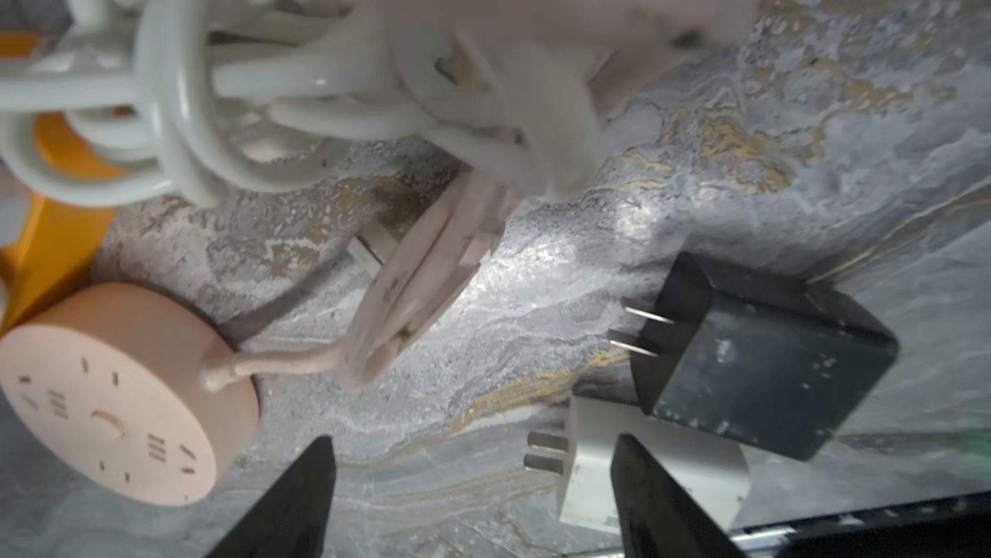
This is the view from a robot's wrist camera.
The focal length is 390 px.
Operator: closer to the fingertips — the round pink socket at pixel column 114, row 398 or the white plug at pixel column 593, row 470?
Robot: white plug
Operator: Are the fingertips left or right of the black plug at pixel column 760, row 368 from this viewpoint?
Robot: left
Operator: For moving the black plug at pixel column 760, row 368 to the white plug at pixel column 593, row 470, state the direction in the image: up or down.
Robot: down
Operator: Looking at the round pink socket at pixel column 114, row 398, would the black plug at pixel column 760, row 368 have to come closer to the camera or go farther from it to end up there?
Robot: farther
